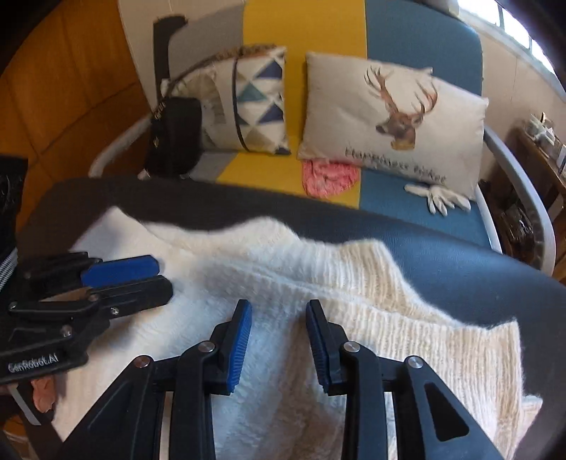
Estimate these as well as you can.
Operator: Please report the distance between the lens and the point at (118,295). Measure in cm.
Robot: about 9.7 centimetres
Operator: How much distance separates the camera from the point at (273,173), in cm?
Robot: about 59.4 centimetres
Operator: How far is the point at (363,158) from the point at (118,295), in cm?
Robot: about 55.8 centimetres
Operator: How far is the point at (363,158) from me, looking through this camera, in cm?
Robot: about 48.9 centimetres
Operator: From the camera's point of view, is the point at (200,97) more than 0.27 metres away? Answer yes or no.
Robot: yes
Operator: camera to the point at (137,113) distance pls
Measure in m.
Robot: about 0.915 metres
